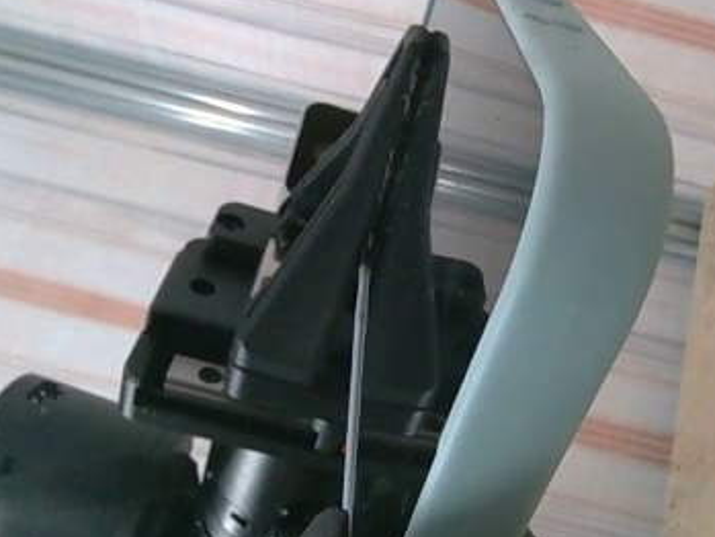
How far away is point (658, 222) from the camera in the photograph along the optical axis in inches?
2.66

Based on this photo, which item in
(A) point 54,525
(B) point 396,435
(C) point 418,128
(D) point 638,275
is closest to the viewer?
(D) point 638,275

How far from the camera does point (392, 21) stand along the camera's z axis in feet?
2.410

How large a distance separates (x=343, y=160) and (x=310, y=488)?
3.44 inches

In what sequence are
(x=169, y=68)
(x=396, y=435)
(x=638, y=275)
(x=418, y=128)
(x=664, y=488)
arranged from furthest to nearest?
(x=169, y=68) → (x=664, y=488) → (x=396, y=435) → (x=418, y=128) → (x=638, y=275)

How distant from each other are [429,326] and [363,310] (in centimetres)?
1.5

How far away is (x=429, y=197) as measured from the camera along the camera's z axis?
0.171m

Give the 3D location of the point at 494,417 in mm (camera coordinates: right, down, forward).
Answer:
(12, 13, 72)

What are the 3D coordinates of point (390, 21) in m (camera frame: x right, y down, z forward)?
(0.031, -0.224, 0.736)

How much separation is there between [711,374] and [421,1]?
423 millimetres

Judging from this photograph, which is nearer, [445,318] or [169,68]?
[445,318]

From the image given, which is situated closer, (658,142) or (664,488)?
(658,142)

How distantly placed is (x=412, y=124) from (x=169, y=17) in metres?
0.723

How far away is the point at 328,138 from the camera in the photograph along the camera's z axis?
10.56 inches

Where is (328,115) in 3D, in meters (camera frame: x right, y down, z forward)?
(-0.009, -0.051, 0.273)

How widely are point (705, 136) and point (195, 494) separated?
66.5 centimetres

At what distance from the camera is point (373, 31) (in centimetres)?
75.6

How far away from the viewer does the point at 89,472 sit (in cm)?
27.0

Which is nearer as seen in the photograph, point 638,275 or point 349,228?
point 638,275

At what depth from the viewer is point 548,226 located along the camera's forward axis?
6.7 centimetres

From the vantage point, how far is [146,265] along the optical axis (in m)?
0.893

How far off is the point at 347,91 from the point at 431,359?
0.713m

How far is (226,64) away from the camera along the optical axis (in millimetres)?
882
